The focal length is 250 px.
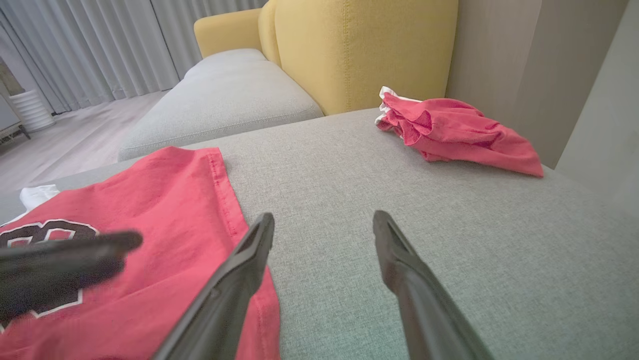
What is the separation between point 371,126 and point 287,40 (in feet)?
3.04

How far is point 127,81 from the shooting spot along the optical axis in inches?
121.73

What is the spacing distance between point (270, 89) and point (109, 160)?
1301 mm

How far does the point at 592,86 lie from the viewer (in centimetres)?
55.2

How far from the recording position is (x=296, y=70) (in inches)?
39.06

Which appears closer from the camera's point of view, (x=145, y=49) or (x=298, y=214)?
(x=298, y=214)

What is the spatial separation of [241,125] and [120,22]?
3563 millimetres

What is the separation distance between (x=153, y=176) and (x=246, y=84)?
0.70 m

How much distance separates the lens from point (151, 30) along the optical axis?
2883 millimetres

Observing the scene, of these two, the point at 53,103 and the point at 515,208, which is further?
the point at 53,103

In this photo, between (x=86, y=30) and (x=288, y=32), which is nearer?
(x=288, y=32)

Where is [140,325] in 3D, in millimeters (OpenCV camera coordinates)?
(-113, 79, 152)

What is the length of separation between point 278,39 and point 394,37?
103.0 cm

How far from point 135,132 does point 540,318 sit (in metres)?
0.83

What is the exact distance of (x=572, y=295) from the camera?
16.6 centimetres

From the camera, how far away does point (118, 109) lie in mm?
2683

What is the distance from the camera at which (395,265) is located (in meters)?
0.08

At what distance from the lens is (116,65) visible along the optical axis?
116.68 inches

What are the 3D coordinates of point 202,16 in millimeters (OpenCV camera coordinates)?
(-1439, -2259, 2957)

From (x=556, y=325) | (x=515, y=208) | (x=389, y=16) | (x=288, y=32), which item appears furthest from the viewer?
(x=288, y=32)

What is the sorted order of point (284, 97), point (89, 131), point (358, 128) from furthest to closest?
point (89, 131), point (284, 97), point (358, 128)

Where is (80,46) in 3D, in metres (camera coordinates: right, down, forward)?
(-2.847, -1.826, 2.760)

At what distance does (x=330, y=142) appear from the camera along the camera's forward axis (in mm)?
355
